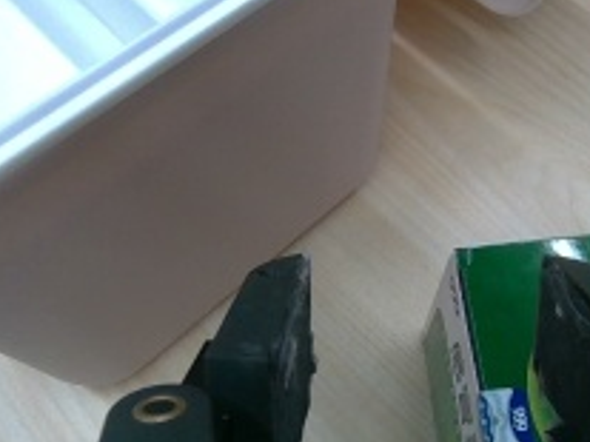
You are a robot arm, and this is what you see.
depth to point column 423, row 27	28.9 centimetres
point column 314, row 201 camera distance	22.7 centimetres
true distance point column 4, row 18 to point column 49, row 394	12.7 centimetres
z offset point column 554, row 232 from point column 4, row 18	7.5 centimetres
depth to point column 49, row 394	22.5 centimetres
direct distance point column 554, row 232–point column 69, row 355	18.1 centimetres
